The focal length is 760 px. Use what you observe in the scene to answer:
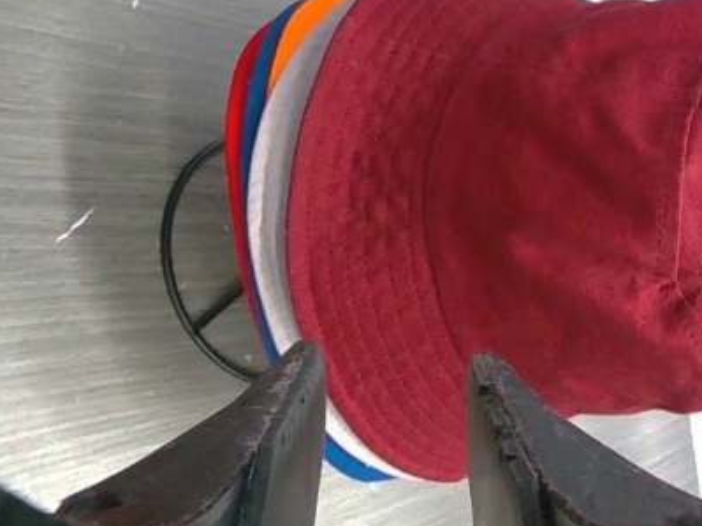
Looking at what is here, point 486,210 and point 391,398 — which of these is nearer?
point 486,210

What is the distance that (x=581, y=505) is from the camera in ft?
0.228

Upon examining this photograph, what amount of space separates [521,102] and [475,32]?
44mm

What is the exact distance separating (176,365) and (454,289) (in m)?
0.185

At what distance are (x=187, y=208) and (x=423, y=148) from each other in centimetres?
18.3

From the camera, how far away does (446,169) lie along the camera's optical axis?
24.7 cm

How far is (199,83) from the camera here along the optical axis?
1.371ft

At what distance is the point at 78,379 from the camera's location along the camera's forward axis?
348mm

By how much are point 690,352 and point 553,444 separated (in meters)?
0.150

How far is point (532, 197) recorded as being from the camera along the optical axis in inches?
9.00

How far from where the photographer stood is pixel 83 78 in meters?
0.371

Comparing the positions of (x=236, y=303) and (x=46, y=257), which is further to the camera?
(x=236, y=303)

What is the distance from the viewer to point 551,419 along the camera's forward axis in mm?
101

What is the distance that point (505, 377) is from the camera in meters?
0.121

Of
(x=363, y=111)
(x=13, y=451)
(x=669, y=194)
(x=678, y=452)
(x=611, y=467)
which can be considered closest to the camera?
(x=611, y=467)

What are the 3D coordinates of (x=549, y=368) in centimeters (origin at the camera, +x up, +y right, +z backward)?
(-3.5, 6.6, -24.6)

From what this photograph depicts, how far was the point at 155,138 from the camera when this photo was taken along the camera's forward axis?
1.294ft

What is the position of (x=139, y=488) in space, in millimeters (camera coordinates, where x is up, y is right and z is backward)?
(-23, -21, -78)

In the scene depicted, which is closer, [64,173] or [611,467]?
[611,467]

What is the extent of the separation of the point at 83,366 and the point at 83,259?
0.161ft

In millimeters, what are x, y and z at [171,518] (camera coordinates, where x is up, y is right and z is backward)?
(-22, -15, -67)

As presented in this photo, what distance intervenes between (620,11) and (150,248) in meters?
0.244

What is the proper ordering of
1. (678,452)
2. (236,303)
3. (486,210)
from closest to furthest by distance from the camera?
(486,210)
(236,303)
(678,452)
